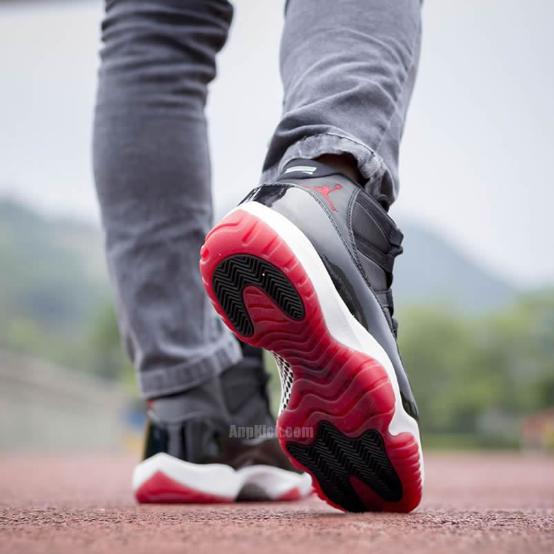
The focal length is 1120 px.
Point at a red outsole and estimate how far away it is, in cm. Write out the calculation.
Position in the image: (314, 359)
Edges: (221, 222), (413, 508)
Size in the image = √((413 - 221)² + (508 - 222)²) = 344 px
Real size ≈ 27.8 cm
Distance from the camera = focal length · real size / size in the image = 1120 · 27.8 / 344 = 90.5 cm
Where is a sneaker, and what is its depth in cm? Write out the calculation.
Position in the image: (324, 331)
Edges: (277, 179), (379, 508)
Size in the image = √((379 - 277)² + (508 - 179)²) = 344 px
Real size ≈ 28.1 cm
Distance from the camera = focal length · real size / size in the image = 1120 · 28.1 / 344 = 91.5 cm
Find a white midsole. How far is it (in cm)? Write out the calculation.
Position in the image: (337, 311)
Edges: (254, 201), (422, 483)
Size in the image = √((422 - 254)² + (483 - 201)²) = 328 px
Real size ≈ 26.3 cm
Distance from the camera = focal length · real size / size in the image = 1120 · 26.3 / 328 = 89.8 cm
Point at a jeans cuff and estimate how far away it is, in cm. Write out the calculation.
Position in the image: (335, 146)
Edges: (285, 152), (385, 164)
Size in the image = √((385 - 285)² + (164 - 152)²) = 101 px
Real size ≈ 8.5 cm
Distance from the camera = focal length · real size / size in the image = 1120 · 8.5 / 101 = 94.3 cm
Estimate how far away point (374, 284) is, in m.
0.948
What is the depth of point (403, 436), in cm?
92.9
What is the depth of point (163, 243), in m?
1.203
